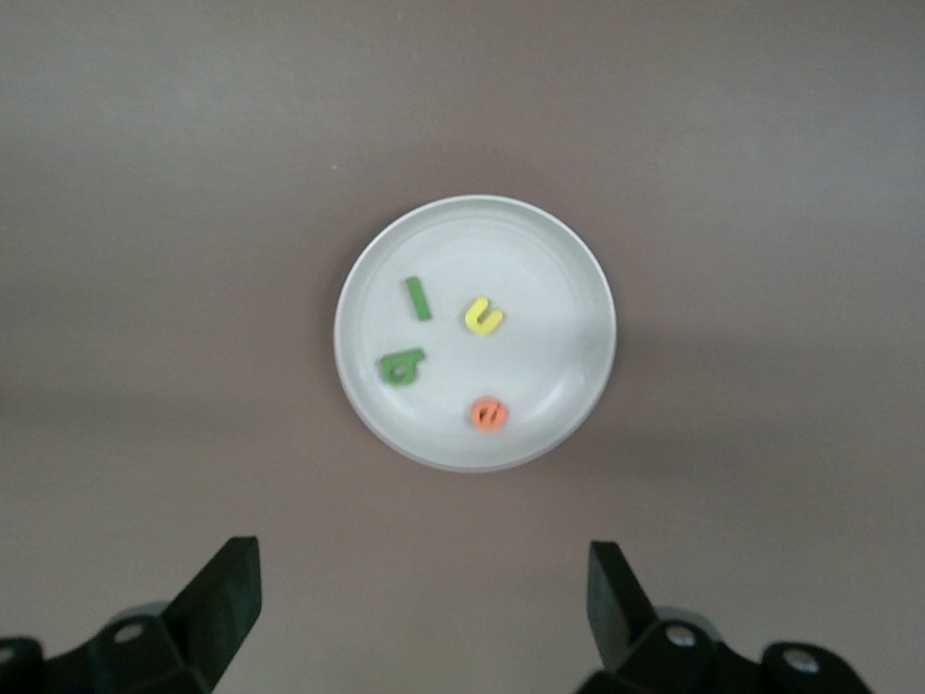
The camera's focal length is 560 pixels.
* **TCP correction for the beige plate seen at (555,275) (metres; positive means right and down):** (0.078, -0.085)
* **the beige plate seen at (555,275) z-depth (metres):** 0.403
